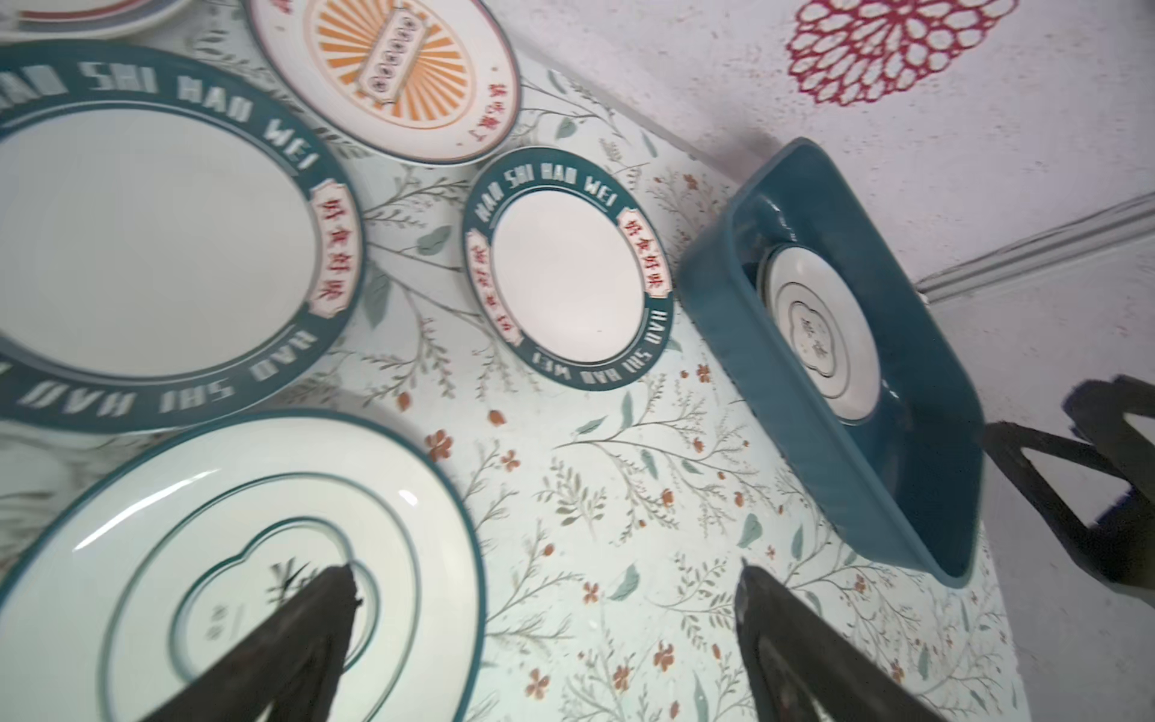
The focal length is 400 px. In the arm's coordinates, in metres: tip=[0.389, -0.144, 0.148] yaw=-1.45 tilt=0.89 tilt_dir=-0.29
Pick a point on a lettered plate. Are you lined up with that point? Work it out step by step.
Lettered plate: pixel (156, 249)
Where the gripper would land, going straight down: (420, 542)
Error right in the picture ≈ -0.137 m
Error up in the picture ≈ 0.130 m
Picture right, in the arm's axes = (cos(yaw), sin(yaw)) = (cos(-1.45), sin(-1.45)) = (0.121, -0.993)
Picture up, in the arm's axes = (-sin(yaw), cos(yaw)) = (0.993, 0.121)
Move = error right × picture right + error up × picture up = -0.137 × (0.121, -0.993) + 0.130 × (0.993, 0.121) = (0.113, 0.152) m
New position = tip + move = (0.389, -0.144) + (0.113, 0.152) = (0.502, 0.008) m
Distance to move = √(0.113² + 0.152²) = 0.189 m
Lined up (within 0.02 m)? 0.189 ≥ 0.02, so no
